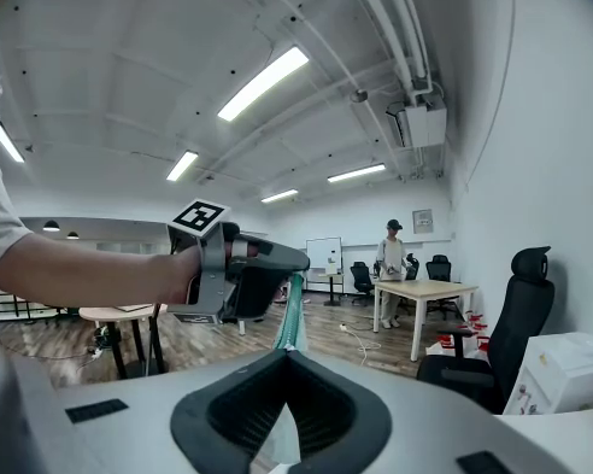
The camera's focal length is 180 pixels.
Prompt: Estimate the camera's range to the pale wooden desk at [436, 296]. Answer in centimetres. Round it. Write numbers in words.
Response: one hundred sixty-three centimetres

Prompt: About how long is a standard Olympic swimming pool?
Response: A standard Olympic swimming pool is 50 metres long.

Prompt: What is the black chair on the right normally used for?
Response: It is normally used for sitting on, such as while working at a desk.

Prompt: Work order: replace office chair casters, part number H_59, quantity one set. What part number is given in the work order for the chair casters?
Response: The part number given is H_59.

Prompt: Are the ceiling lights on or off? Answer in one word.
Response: On

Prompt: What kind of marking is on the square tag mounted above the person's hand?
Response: A black and white block pattern

Prompt: Give me the range from the camera to the spot at pixel [310, 161]. Answer in centimetres. Round it. Write numbers in words.
Response: four hundred thirty-six centimetres

